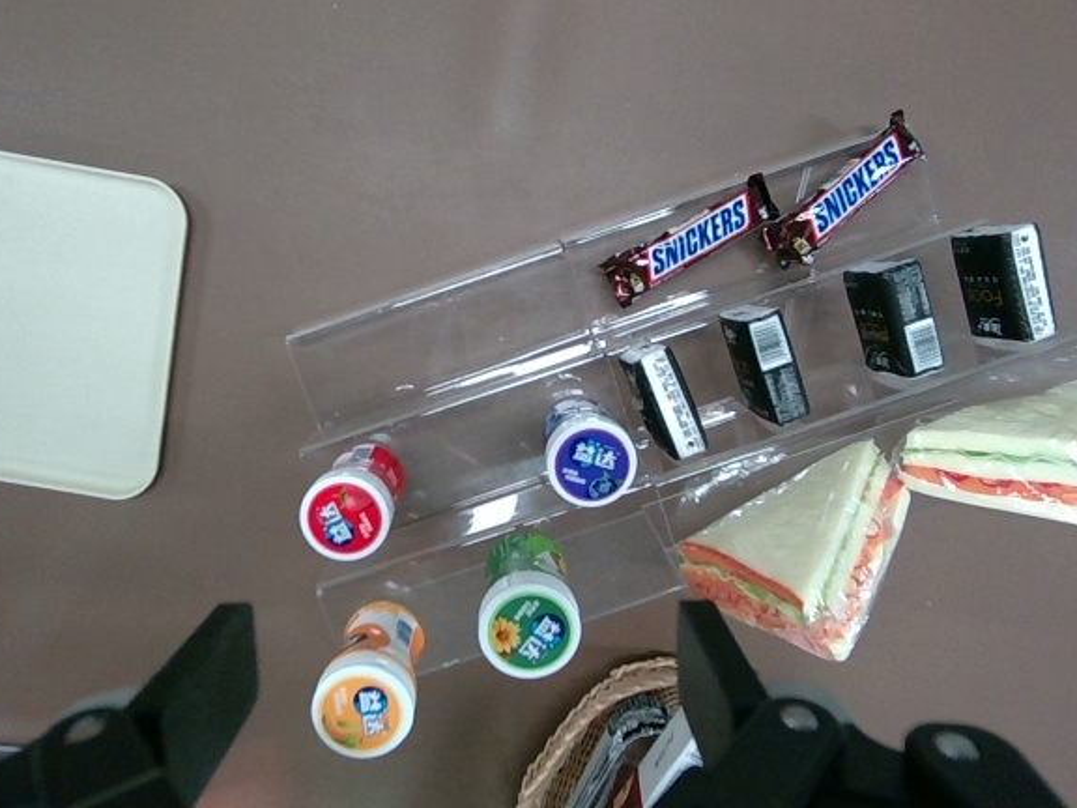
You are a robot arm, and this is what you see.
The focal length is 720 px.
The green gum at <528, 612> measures 5.3 centimetres across.
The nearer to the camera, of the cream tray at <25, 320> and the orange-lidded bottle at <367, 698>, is the orange-lidded bottle.
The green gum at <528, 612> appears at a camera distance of 38.2 centimetres.
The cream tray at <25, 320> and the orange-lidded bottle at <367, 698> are 43.5 centimetres apart.
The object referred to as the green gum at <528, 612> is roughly 8.9 centimetres long.
